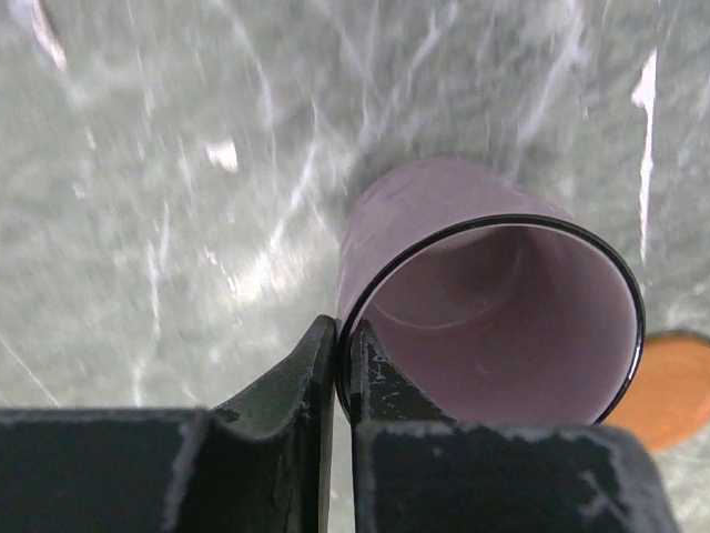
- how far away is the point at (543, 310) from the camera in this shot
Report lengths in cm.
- approx. 17.9cm
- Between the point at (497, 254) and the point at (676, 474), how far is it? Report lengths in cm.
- approx. 24.5cm
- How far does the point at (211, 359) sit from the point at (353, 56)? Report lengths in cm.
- approx. 16.2cm
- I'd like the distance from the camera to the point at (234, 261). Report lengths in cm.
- approx. 22.3cm
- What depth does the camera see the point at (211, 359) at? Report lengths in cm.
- approx. 24.9cm
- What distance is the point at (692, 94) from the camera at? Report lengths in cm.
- approx. 19.9cm
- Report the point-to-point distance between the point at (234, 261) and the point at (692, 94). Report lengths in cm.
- approx. 21.3cm
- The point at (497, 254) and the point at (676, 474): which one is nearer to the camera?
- the point at (497, 254)
